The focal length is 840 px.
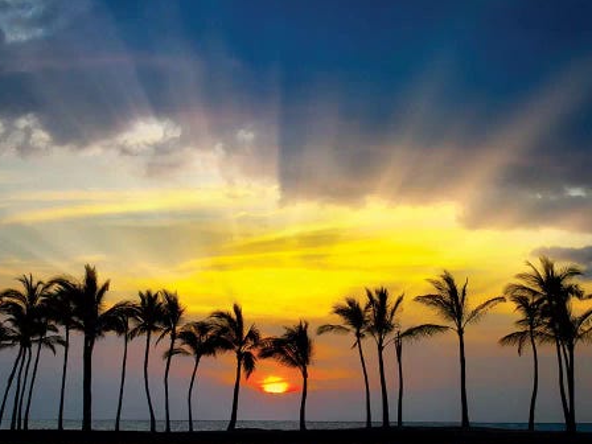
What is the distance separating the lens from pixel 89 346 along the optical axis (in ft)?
242

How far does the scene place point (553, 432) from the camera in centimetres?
6883

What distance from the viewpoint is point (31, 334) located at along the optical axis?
7815 centimetres

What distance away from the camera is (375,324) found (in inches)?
2994

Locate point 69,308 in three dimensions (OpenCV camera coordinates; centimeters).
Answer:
(-2067, 792, 7507)

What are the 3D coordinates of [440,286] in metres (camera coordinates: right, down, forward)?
(12.41, 5.57, 73.03)

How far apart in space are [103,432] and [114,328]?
10534mm

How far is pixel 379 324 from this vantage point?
75.9 m

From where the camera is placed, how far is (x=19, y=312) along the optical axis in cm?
7733

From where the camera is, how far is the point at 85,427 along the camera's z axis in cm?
7562

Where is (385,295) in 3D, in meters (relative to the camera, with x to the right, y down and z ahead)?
(8.02, 6.68, 76.35)

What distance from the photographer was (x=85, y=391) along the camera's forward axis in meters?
71.8

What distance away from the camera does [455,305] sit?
72.1 metres
